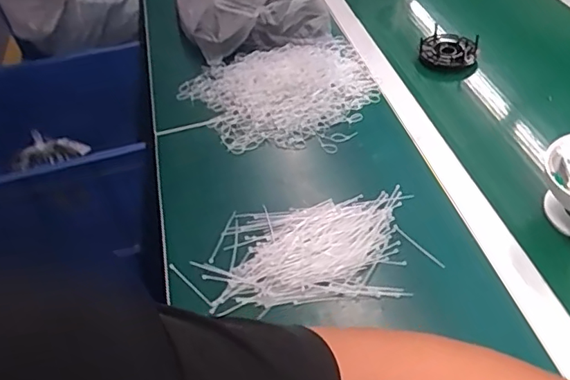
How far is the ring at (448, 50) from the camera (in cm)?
93.5
